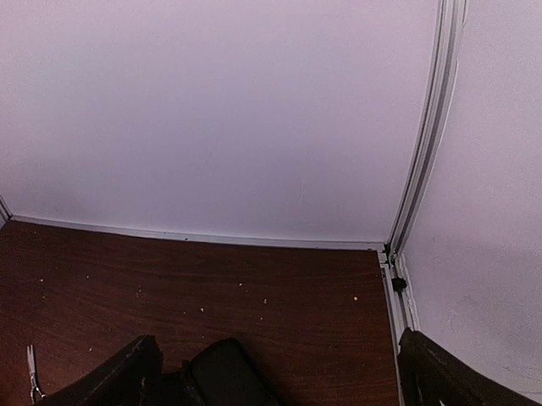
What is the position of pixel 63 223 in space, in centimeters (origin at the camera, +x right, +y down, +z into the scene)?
(-59.7, 6.3, 65.5)

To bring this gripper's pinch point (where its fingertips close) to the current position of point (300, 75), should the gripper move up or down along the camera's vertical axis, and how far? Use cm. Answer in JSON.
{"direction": "up", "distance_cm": 24.2}

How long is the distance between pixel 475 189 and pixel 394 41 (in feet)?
0.765

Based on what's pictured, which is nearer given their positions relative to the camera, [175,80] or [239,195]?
[175,80]

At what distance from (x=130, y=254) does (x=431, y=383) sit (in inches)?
24.85

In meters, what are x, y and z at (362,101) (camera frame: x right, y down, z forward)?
(0.135, -0.155, 0.412)

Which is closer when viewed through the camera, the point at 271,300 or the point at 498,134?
the point at 498,134

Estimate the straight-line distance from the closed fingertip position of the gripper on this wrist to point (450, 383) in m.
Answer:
0.058

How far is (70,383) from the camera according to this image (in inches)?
13.04

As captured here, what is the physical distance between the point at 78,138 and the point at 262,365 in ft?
1.858

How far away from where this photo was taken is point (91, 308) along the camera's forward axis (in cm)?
45.7

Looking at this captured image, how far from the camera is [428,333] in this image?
400 mm

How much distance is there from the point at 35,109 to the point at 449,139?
80.8cm

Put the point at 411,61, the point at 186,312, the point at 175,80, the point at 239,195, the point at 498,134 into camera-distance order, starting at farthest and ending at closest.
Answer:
the point at 239,195 → the point at 186,312 → the point at 175,80 → the point at 411,61 → the point at 498,134

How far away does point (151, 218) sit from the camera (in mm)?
620

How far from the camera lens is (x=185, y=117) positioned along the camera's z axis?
461 millimetres

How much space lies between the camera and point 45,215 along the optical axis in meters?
0.668

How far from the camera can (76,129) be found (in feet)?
1.607

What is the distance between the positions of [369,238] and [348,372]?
29.8cm

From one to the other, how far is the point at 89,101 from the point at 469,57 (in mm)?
633

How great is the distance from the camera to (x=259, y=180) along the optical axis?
1.735 feet

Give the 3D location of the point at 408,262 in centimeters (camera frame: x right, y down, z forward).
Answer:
(27.3, 12.6, 53.7)

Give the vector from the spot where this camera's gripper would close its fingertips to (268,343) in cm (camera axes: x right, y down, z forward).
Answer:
(-1.3, 17.4, 33.0)

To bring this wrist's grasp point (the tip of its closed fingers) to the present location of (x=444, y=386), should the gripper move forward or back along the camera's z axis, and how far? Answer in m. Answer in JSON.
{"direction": "back", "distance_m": 0.032}

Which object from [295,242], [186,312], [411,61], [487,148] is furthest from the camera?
[295,242]

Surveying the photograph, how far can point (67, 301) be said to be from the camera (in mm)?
463

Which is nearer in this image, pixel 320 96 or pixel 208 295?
pixel 320 96
